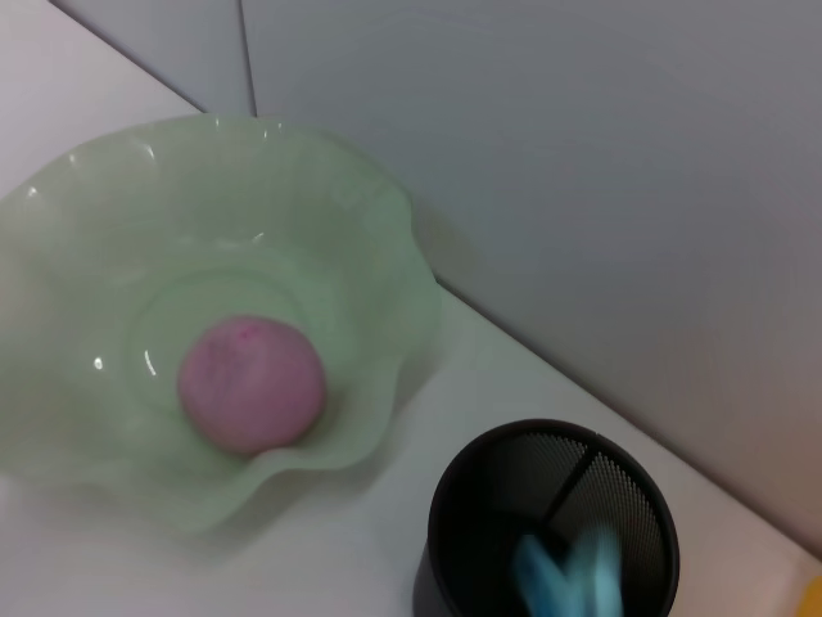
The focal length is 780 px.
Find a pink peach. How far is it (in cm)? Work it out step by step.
Pixel: (251, 383)
Opposite edges: (194, 343), (311, 427)
Apparent size = √((311 - 194)² + (427 - 343)²) = 144 px
Real size ≈ 6.6 cm
Distance from the camera = focal length · real size / apparent size = 780 · 6.6 / 144 = 35.8 cm
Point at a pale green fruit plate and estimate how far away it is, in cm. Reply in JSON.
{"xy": [77, 206], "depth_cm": 39.2}
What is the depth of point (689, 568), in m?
0.36
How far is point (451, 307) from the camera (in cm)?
42.7
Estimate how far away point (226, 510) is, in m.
0.32
